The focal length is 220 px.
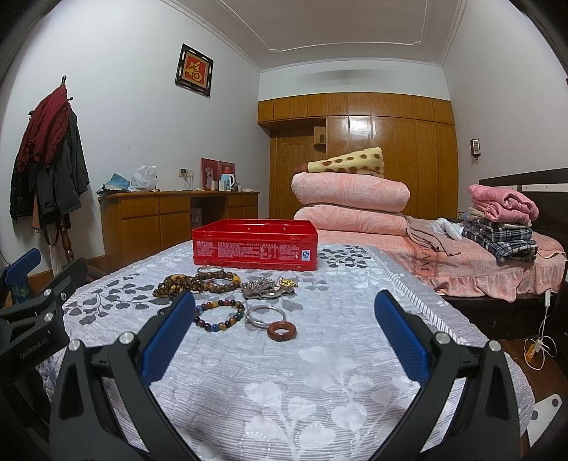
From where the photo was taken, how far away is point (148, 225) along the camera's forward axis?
1.51 meters

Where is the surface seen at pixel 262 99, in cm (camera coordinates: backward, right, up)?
(-364.9, -43.5, 259.8)

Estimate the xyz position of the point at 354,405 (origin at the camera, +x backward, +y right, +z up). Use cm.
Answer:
(-10.7, 4.7, -11.6)

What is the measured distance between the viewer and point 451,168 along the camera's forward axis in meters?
2.66

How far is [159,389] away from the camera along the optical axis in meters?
0.11

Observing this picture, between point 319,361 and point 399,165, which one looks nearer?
point 319,361

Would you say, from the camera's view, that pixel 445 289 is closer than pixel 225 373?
No

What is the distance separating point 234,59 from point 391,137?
291.8 centimetres

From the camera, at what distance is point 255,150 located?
3798mm

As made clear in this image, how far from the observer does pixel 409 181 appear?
2.97 metres

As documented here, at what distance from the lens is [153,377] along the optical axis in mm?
55

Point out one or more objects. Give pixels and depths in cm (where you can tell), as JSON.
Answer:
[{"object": "red tin box", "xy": [255, 244], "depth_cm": 38.9}, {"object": "wooden desk", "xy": [170, 216], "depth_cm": 172.5}, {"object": "red-brown ring", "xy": [281, 332]}, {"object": "multicoloured bead bracelet", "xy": [220, 316]}, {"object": "silver bangle", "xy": [265, 316]}, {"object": "grey leaf-patterned cloth", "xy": [320, 372], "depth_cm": 14.5}]

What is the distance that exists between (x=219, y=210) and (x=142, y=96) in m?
1.64

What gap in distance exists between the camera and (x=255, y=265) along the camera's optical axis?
0.40 metres

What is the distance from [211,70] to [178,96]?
2.618 ft

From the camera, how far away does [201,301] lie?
262 millimetres

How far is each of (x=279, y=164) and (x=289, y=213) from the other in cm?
101.2

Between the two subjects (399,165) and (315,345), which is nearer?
(315,345)
